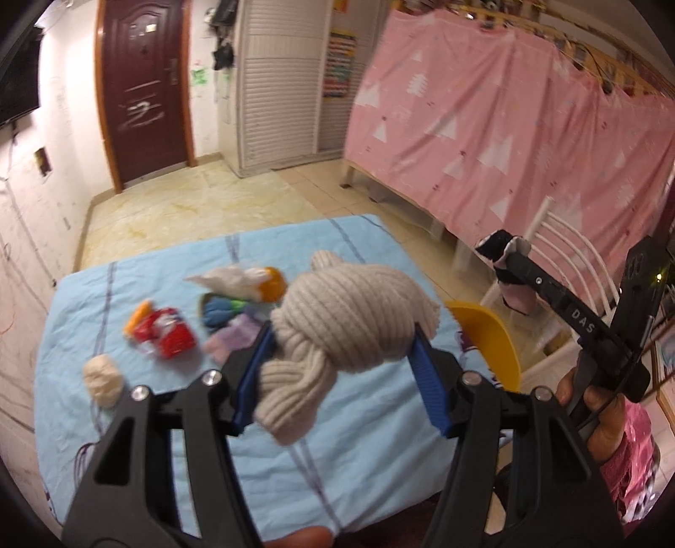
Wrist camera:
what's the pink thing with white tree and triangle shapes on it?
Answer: It's a curtain hanging around what looks like a bed.
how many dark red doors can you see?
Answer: There is one dark red door.
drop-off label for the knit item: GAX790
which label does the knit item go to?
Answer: GAX790
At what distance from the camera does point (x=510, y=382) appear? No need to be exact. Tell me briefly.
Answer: Roughly 37cm.
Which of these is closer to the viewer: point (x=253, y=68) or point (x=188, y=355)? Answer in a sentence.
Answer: Point (x=188, y=355) is in front.
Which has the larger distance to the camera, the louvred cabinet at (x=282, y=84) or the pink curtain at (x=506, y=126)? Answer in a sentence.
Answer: It would be the louvred cabinet.
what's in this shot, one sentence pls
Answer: A gripper holds a bundled beige ribbed knit item over a table with a light blue cloth and some small items on it, in a room with a dark red door and a pink curtain.
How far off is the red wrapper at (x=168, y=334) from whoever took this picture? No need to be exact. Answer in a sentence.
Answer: The camera is 21cm from the red wrapper at (x=168, y=334).
